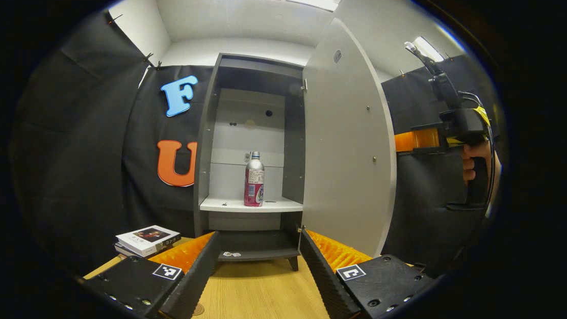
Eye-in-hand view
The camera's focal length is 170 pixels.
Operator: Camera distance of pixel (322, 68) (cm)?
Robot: It's 45.0 cm away.
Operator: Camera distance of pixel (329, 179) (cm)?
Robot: It's 40.3 cm away.
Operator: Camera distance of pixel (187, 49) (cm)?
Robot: It's 126.4 cm away.
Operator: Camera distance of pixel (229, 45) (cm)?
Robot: It's 142.1 cm away.
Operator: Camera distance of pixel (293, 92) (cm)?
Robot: It's 71.8 cm away.
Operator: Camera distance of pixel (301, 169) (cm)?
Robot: It's 60.2 cm away.
